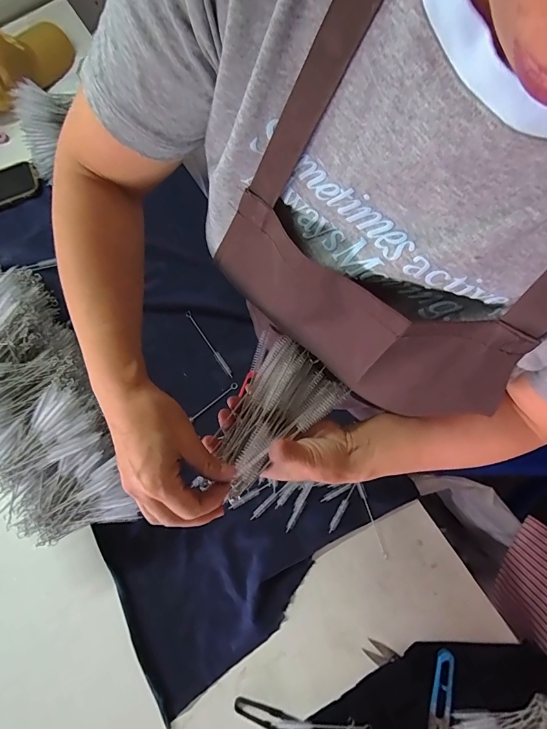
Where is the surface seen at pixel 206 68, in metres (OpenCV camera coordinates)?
(-0.038, -0.170, 0.221)

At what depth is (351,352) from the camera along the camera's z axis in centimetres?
27.6

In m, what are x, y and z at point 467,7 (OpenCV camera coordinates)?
(0.071, -0.131, 0.140)

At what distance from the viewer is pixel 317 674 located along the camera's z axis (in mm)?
567

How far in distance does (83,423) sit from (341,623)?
1.532ft

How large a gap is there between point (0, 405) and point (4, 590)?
0.301 m

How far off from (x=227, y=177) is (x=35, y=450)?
17.57 inches

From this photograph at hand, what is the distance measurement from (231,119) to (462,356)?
20.3 centimetres

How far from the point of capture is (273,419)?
0.364m

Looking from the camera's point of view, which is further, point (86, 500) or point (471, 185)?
point (86, 500)

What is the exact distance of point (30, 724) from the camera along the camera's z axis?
22.23 inches

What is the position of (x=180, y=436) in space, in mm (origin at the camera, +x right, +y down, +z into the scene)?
(-71, 55, 301)

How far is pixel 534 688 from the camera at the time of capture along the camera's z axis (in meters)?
0.560

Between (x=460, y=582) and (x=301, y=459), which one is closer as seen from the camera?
(x=301, y=459)

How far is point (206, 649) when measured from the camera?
58.0 centimetres

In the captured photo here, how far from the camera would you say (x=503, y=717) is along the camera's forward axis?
539mm

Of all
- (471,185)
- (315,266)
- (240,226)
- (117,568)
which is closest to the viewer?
(471,185)

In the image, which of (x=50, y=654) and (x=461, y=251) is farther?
(x=50, y=654)

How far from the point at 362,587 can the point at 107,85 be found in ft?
2.175

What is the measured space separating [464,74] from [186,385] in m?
0.582

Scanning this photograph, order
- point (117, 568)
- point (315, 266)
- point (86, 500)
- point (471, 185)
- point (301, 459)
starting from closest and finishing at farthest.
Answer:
point (471, 185)
point (315, 266)
point (301, 459)
point (86, 500)
point (117, 568)

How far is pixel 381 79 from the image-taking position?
0.173 metres

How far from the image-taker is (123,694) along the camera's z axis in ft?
1.874
